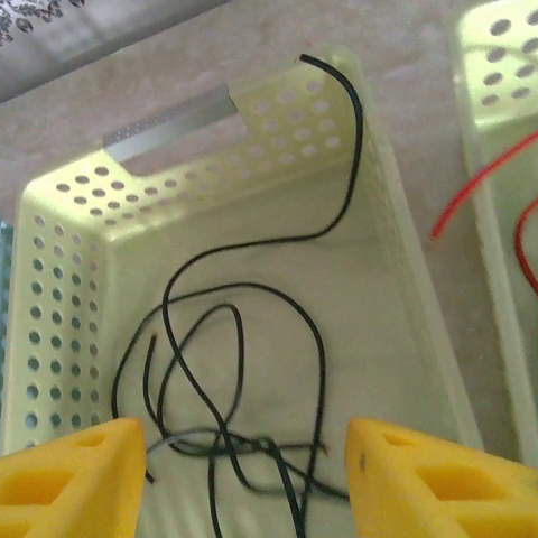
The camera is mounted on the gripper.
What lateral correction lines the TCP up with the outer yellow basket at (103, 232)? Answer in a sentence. The left/right gap between the gripper fingers and the outer yellow basket at (103, 232) measures 100 mm to the left.
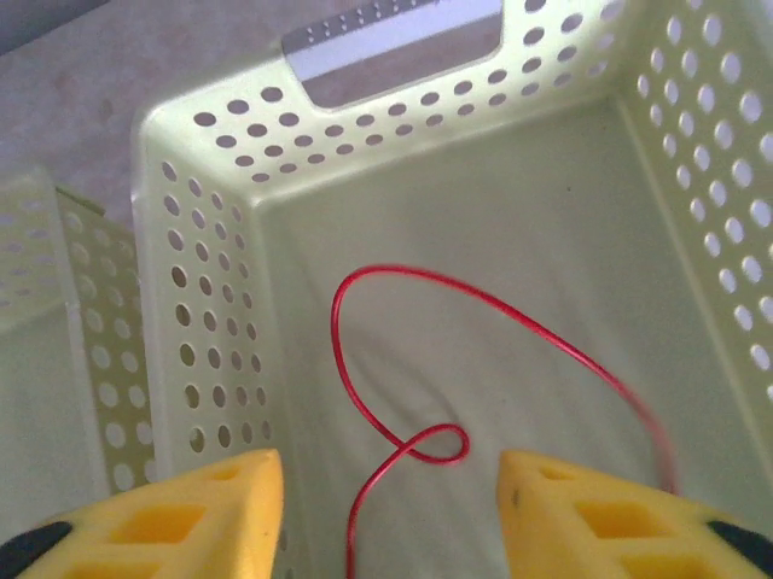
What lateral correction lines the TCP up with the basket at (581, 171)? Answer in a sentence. The left/right gap between the gripper fingers and the basket at (581, 171) measures 90 mm to the right.
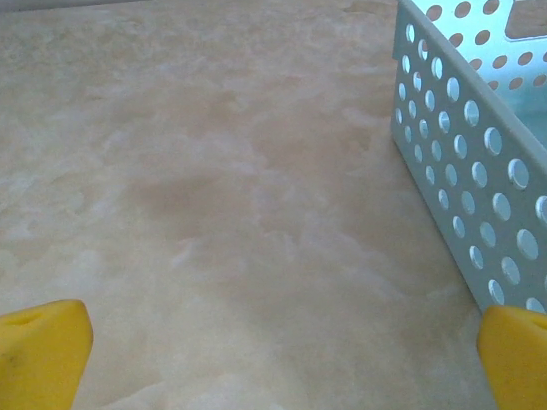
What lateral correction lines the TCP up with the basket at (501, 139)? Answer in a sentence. The left/right gap between the gripper fingers and the basket at (501, 139) measures 65 mm to the right.
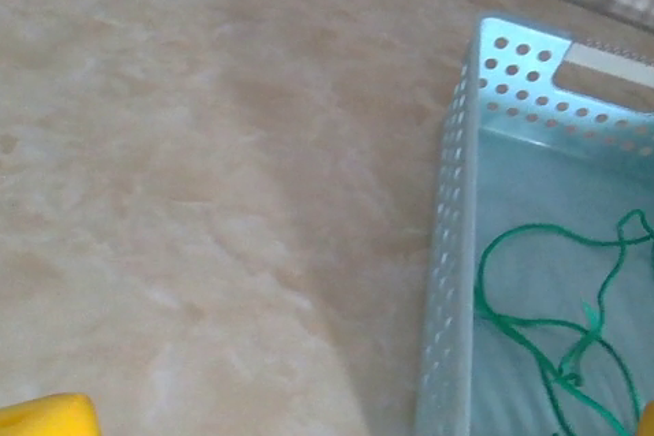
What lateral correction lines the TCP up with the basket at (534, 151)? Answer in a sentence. The left/right gap between the gripper fingers and the basket at (534, 151) measures 120 mm to the right.
